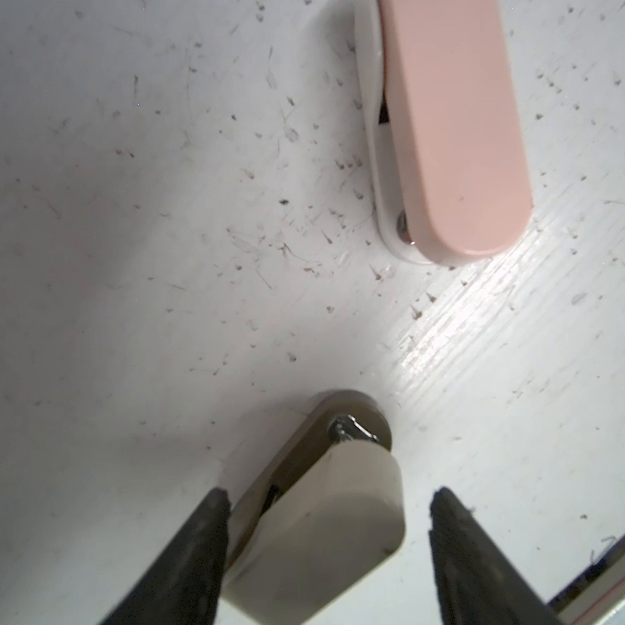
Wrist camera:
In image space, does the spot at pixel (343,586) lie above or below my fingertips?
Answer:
Below
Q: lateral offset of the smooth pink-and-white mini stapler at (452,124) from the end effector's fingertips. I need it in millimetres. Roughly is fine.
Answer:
Right: 26 mm
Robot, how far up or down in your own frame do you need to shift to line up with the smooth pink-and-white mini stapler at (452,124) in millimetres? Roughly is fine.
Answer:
Up: 86 mm
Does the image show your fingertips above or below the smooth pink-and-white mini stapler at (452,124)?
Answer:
Below
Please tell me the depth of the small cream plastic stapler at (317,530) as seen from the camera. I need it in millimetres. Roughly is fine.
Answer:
84 mm
